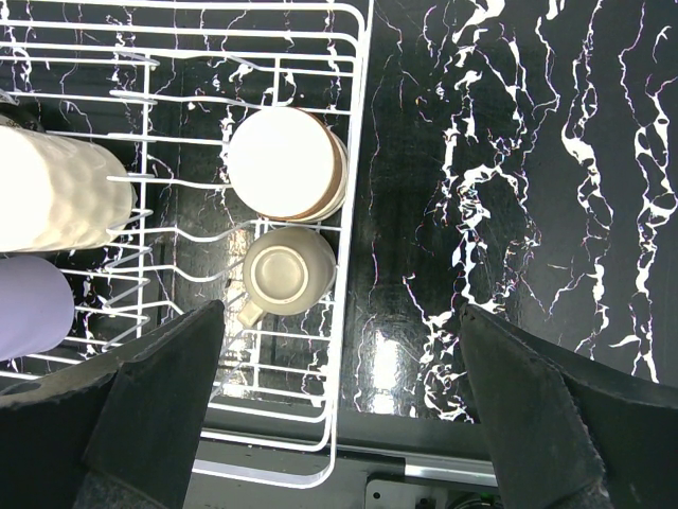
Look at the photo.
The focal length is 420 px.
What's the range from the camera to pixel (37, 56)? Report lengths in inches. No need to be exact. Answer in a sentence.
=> Its depth is about 15 inches.
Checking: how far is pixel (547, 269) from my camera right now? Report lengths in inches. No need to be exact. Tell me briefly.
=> Roughly 13 inches from the viewpoint.
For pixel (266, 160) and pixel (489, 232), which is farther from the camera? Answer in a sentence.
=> I'd go with pixel (489, 232).
